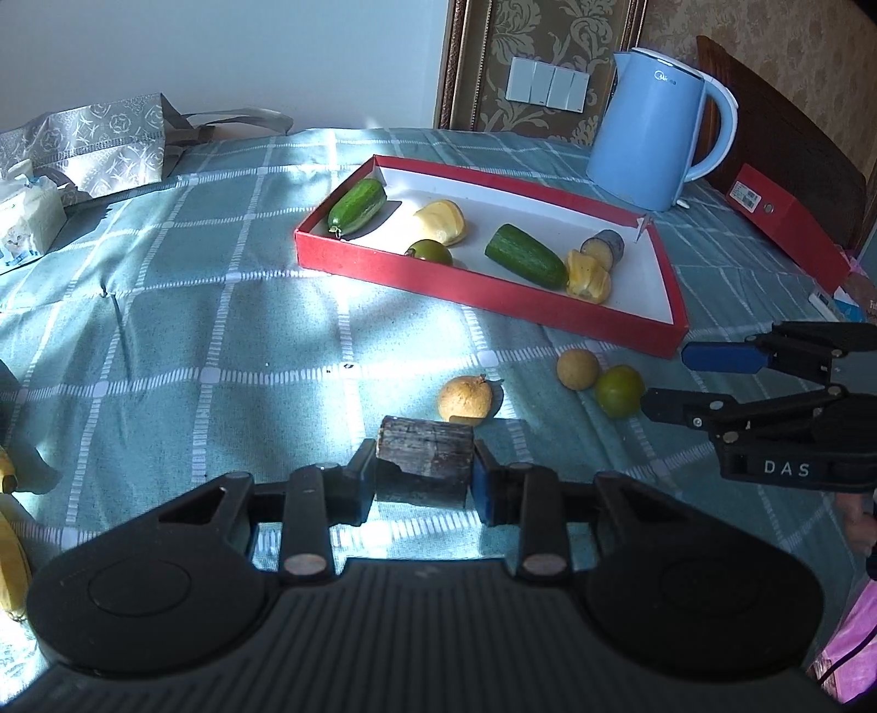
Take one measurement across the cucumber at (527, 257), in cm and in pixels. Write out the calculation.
Actual size ≈ 7.0 cm
Endpoints: (492, 236), (567, 281)
Size in pixels = √((567 - 492)² + (281 - 236)²) = 87 px
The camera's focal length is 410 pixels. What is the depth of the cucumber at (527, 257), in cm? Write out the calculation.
Distance = focal length · actual size / size in pixels = 410 · 7.0 / 87 = 33.0 cm
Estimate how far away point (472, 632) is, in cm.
4.6
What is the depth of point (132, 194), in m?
0.387
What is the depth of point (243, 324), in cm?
26.4
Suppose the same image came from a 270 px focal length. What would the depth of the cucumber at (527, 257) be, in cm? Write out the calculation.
Distance = focal length · actual size / size in pixels = 270 · 7.0 / 87 = 21.7 cm
